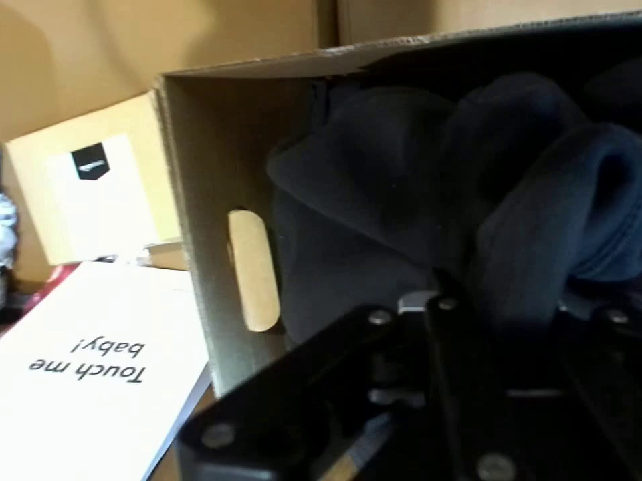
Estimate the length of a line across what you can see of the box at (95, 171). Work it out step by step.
Actual size ≈ 16.8 cm
Endpoints: (77, 117), (124, 253)
Size in pixels = √((124 - 77)² + (253 - 117)²) = 144 px
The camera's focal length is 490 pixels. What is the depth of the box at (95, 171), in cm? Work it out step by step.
Depth = focal length × actual size / size in pixels = 490 × 16.8 / 144 = 57.2 cm
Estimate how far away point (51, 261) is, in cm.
63.5
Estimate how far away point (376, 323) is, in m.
0.120
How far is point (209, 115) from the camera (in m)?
0.355
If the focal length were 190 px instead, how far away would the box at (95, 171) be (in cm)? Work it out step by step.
Depth = focal length × actual size / size in pixels = 190 × 16.8 / 144 = 22.2 cm
